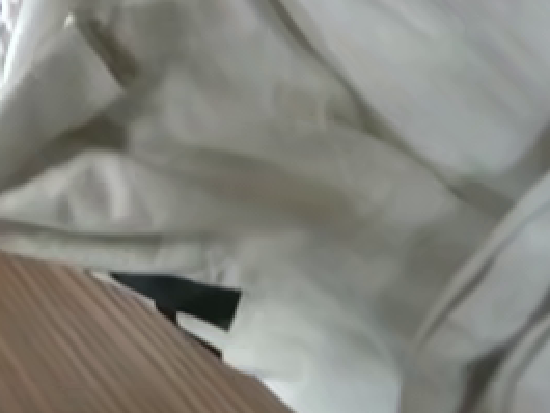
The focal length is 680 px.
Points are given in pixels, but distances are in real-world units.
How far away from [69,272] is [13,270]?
0.049 metres

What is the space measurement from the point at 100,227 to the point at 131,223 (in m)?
0.012

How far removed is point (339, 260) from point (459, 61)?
67 millimetres

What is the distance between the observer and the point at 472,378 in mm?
190

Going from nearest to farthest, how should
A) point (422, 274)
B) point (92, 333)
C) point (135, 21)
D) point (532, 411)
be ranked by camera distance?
point (532, 411) < point (422, 274) < point (135, 21) < point (92, 333)

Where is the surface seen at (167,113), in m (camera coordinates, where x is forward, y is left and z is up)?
(0.226, 0.037, 0.032)

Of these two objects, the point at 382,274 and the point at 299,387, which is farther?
the point at 299,387

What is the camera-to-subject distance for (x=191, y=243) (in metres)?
0.226

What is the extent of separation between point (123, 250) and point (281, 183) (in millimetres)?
61

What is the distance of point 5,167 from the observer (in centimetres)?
22.6

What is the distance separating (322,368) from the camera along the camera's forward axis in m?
0.228

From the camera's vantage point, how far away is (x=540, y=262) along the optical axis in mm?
177

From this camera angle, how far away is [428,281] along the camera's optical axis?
0.656 feet

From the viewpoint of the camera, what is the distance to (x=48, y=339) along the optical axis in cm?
33.2

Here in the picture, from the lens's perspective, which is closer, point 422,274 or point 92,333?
point 422,274

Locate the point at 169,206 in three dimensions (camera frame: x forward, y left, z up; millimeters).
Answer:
(223, 36, 0)

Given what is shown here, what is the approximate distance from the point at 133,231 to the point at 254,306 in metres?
0.049

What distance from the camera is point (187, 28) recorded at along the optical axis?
0.720 ft

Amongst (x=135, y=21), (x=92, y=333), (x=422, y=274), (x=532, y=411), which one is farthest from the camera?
(x=92, y=333)

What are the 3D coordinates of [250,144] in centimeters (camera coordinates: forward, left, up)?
(22.0, 0.9, 2.0)

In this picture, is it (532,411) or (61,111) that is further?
(61,111)

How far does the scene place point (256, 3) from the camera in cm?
21.6
